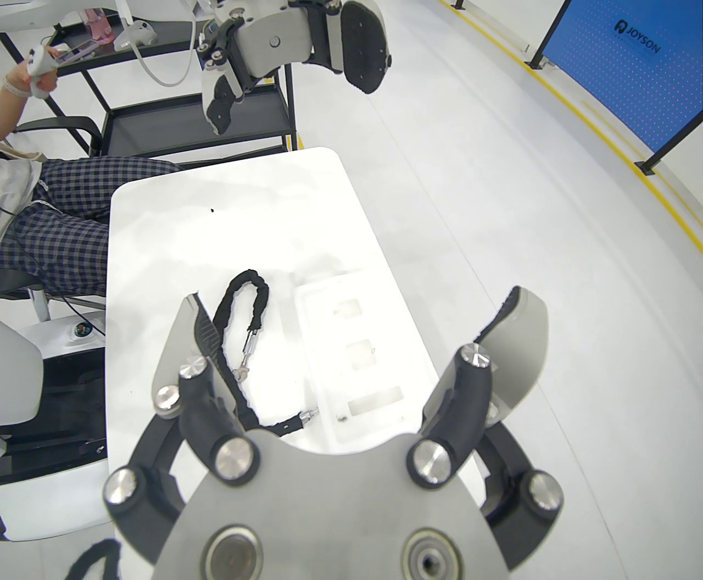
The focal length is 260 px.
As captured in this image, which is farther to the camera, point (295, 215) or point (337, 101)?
point (337, 101)

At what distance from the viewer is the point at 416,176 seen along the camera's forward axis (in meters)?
1.526

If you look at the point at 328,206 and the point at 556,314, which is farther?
the point at 556,314

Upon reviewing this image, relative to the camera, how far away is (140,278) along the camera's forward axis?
21.37 inches

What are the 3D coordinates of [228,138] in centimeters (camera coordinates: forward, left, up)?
(99.5, 43.8, 54.8)

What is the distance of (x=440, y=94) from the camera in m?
1.899

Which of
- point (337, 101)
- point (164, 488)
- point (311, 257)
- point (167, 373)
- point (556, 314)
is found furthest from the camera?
point (337, 101)

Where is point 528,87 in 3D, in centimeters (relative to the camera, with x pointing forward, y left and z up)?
(206.6, -159.7, 164.6)

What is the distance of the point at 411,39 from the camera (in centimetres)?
223.9

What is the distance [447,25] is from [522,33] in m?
0.717

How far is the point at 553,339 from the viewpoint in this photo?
1.176m

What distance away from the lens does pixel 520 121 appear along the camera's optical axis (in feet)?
6.025

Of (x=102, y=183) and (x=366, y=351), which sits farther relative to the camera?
(x=102, y=183)

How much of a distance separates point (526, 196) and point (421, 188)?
0.663m

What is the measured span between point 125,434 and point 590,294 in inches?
74.00

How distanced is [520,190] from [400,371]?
1614 millimetres

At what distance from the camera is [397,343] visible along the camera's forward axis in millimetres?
496

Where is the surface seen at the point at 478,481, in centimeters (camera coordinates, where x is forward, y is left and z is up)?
(43.2, -23.8, -35.0)

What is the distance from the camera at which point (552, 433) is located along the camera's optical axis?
39.68 inches

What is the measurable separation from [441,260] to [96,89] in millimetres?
1664

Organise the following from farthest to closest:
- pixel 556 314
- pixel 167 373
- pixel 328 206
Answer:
pixel 556 314, pixel 328 206, pixel 167 373

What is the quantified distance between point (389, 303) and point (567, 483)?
1.168m

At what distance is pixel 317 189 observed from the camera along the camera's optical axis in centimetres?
65.8
